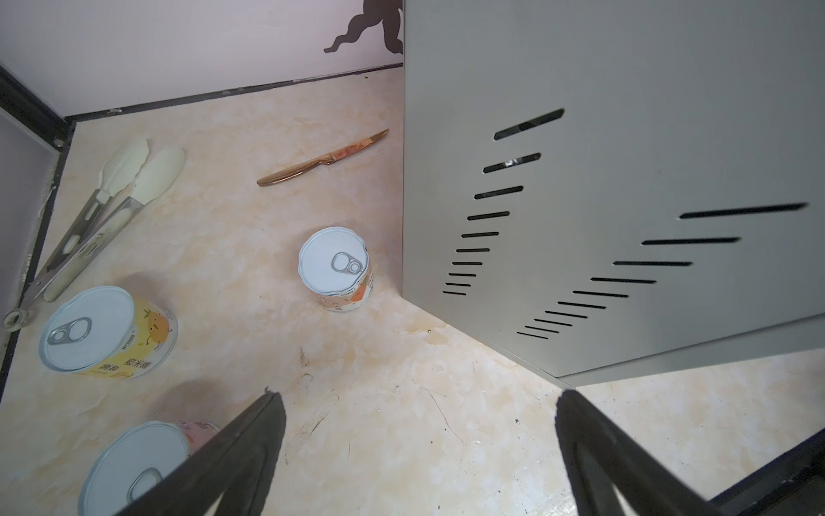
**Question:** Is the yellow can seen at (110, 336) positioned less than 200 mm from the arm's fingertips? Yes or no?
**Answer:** No

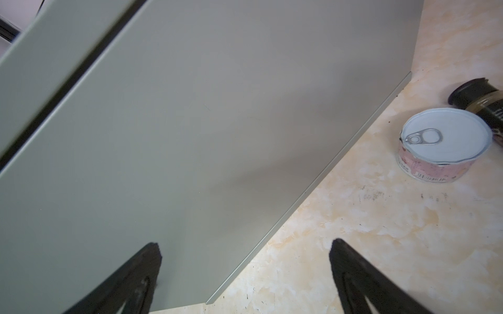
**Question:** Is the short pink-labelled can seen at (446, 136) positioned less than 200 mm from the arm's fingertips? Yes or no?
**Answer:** No

